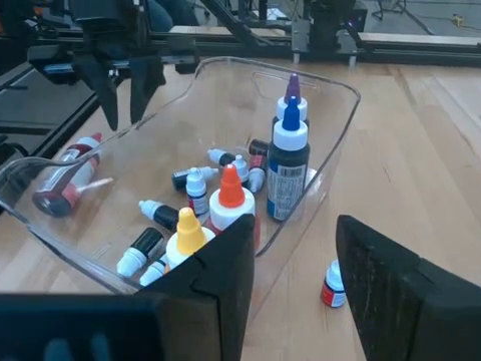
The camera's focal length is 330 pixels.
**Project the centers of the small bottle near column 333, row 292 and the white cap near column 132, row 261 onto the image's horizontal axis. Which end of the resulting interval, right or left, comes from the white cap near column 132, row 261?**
Left.

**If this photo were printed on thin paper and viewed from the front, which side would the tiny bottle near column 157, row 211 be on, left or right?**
Left.

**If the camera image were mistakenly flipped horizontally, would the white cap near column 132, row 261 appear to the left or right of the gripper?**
Right.

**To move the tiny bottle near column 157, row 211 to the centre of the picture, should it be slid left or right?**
Right.

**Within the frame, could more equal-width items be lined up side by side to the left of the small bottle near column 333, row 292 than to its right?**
Yes.

